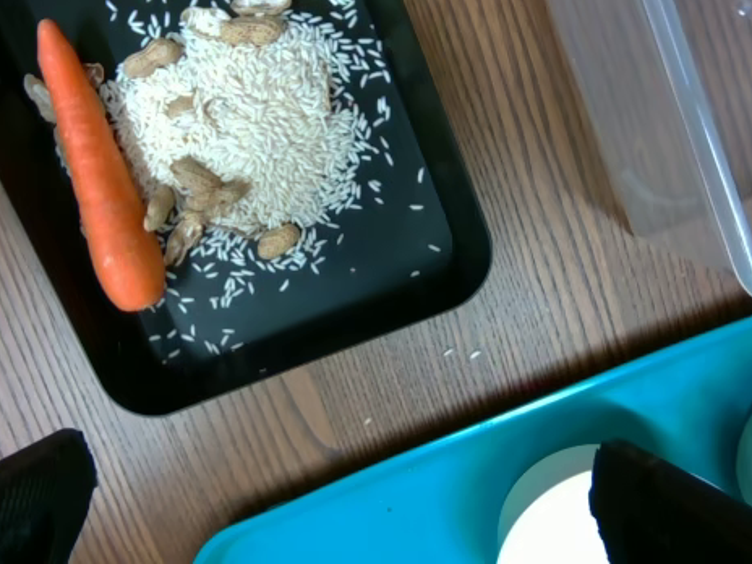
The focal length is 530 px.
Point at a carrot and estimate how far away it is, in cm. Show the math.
Location: (123, 247)
Endpoints: (40, 21), (145, 307)
Size in pixels = sqrt((145 - 40)**2 + (307 - 21)**2) = 305 px
Actual size ~ 13.6 cm
Distance from the camera = focal length * actual size / size in pixels = 530 * 13.6 / 305 = 23.6 cm
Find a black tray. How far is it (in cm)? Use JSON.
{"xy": [350, 303], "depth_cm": 26.7}
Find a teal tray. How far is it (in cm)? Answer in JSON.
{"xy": [409, 512], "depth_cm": 28.5}
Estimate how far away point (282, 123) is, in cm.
24.6
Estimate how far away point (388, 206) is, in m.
0.26
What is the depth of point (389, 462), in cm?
27.5
